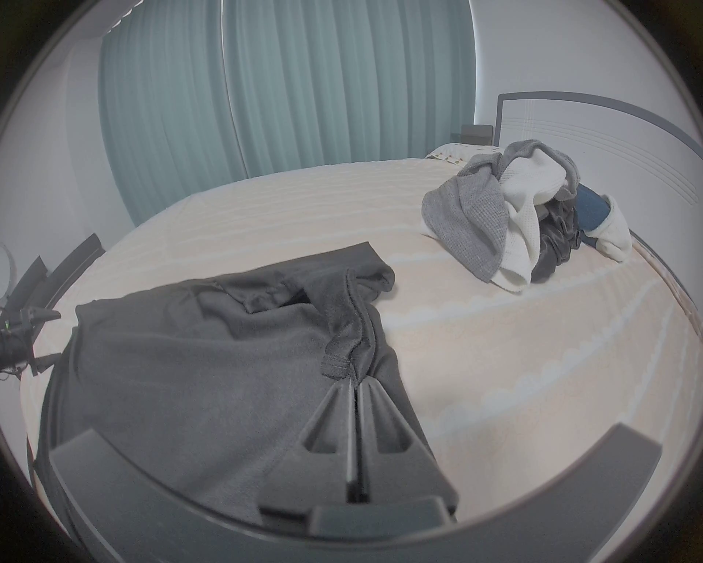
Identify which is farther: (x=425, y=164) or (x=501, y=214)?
(x=425, y=164)

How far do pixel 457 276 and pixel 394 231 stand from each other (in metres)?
0.111

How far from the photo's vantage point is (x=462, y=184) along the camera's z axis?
205 millimetres

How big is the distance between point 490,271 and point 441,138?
1529mm

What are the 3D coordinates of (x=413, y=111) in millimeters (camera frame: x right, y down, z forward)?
(427, -1161, 991)

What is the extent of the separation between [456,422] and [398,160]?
3.598 ft

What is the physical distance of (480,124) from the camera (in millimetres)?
923

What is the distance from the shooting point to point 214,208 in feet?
1.616

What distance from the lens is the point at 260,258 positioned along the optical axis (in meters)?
0.224

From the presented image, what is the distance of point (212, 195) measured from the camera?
0.711 m

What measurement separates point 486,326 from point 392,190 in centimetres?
37.9

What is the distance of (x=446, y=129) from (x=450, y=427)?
169.3 cm

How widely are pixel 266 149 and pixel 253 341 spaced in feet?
4.786

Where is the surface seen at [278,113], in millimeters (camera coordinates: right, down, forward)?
(-478, -1109, 953)

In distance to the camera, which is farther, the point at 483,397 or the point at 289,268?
the point at 289,268

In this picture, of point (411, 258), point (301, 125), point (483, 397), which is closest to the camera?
point (483, 397)

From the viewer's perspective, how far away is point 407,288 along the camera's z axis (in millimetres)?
167

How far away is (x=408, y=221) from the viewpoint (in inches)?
10.81

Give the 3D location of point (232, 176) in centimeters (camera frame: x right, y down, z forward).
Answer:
(-88.8, -79.2, 117.1)

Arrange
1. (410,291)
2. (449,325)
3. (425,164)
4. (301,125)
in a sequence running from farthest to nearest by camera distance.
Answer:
(301,125), (425,164), (410,291), (449,325)

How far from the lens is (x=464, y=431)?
0.078 m

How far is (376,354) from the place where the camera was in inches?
4.22
